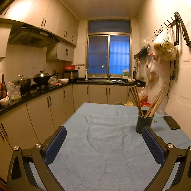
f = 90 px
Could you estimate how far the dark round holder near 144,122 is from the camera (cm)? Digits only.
34.1

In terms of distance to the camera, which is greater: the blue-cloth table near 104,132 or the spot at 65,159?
blue-cloth table near 104,132

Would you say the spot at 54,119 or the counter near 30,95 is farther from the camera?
spot at 54,119

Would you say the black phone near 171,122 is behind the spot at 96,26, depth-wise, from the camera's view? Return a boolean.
False

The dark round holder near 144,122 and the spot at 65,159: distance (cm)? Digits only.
34.8

